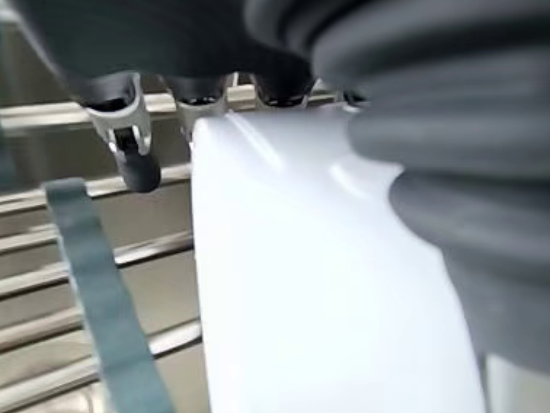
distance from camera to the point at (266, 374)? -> 0.078 metres
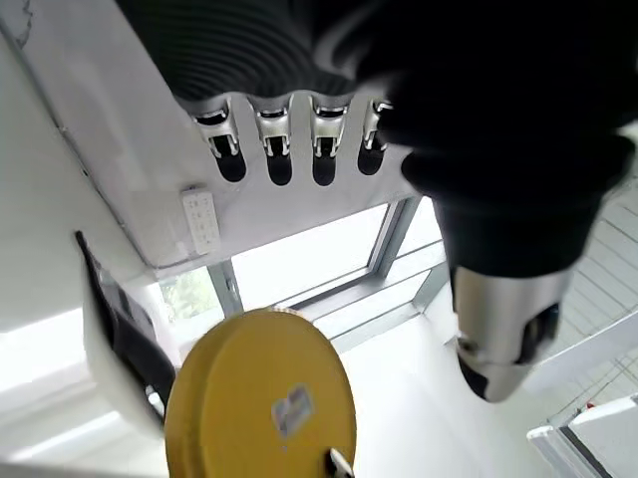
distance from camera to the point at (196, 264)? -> 0.910 metres
